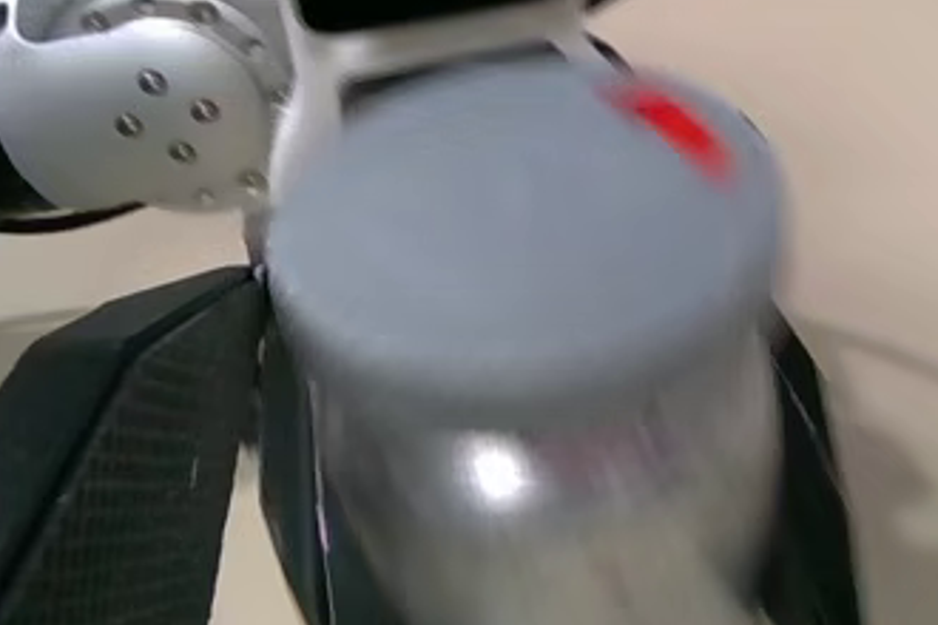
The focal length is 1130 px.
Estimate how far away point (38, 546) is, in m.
0.061
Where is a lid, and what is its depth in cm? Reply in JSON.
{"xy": [527, 240], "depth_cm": 9.3}
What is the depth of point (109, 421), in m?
0.070
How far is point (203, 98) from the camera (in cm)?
22.8
